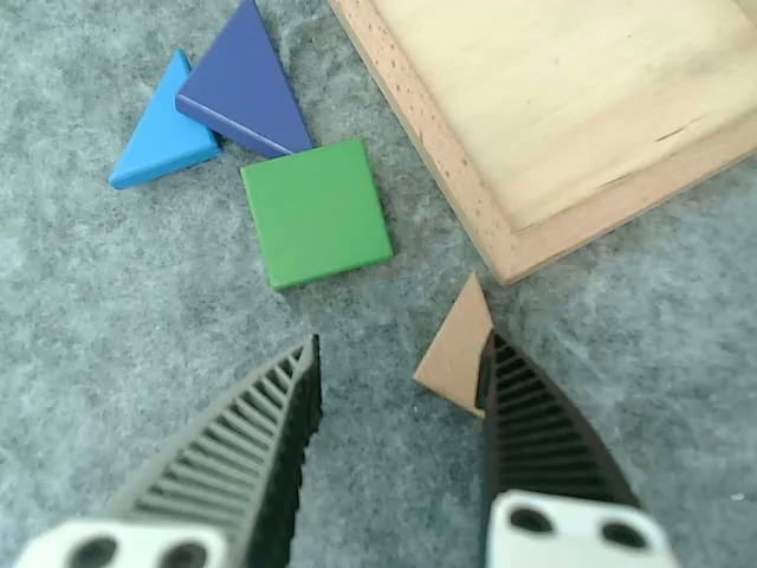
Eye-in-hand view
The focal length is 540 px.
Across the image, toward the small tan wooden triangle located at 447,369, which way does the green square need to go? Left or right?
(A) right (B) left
(A)
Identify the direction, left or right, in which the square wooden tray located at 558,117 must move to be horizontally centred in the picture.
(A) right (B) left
(B)
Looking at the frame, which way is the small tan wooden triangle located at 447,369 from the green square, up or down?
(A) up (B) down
(B)
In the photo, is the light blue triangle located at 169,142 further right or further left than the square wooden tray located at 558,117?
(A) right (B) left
(B)
